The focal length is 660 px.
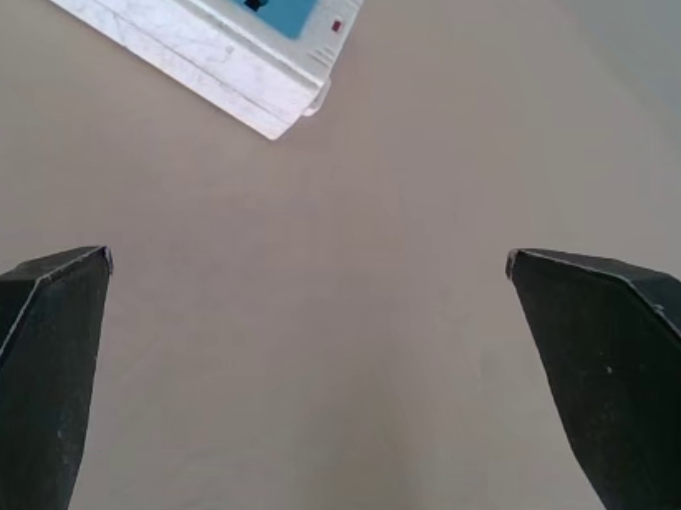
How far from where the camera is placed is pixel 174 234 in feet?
0.66

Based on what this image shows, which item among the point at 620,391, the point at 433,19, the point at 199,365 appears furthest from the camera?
the point at 433,19

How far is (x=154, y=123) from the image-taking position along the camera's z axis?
0.21 meters

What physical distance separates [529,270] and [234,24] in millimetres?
121

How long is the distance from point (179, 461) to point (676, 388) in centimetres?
13.9

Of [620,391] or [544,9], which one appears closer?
[620,391]

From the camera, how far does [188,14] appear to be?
18.0 centimetres

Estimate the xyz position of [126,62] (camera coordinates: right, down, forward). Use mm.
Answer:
(-71, -64, 208)

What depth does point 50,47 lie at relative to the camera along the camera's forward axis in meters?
0.19

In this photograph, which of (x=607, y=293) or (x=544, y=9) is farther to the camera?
(x=544, y=9)

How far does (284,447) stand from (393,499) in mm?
40

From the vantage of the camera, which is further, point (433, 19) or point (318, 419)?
point (433, 19)

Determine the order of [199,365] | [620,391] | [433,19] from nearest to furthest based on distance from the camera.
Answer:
[620,391]
[199,365]
[433,19]

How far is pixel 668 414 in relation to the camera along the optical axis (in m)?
0.07

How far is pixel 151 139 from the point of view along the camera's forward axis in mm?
205

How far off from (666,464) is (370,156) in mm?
192

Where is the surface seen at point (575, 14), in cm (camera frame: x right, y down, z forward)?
(13.2, -13.6, 37.4)

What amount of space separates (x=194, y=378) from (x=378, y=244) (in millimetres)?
88

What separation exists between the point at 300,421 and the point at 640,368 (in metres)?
0.14

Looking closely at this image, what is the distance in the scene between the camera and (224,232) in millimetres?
211

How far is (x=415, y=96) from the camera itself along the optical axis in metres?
0.28

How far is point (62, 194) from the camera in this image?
0.18 m

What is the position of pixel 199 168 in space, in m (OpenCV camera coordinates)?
(-0.047, -0.029, 0.212)
